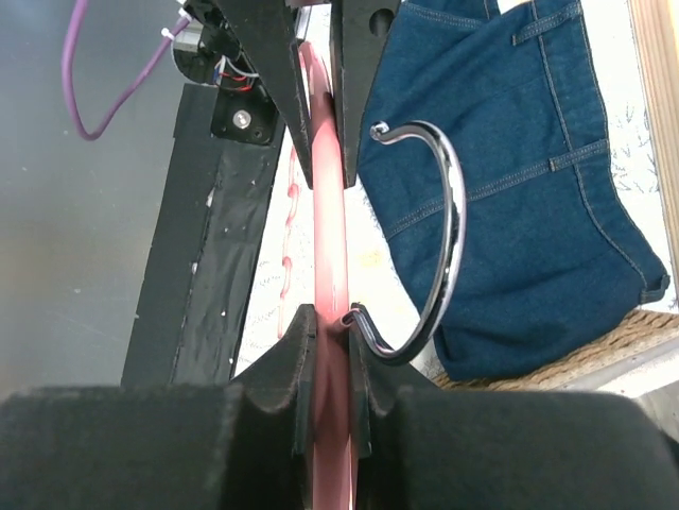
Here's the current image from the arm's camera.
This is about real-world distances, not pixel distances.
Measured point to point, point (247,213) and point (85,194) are 0.191 meters apart.
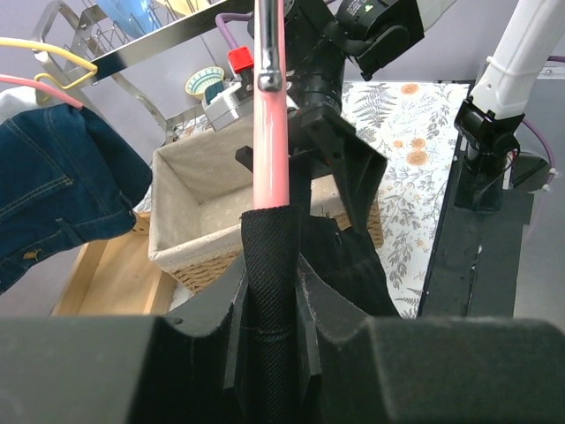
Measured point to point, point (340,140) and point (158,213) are 0.378 meters apart.
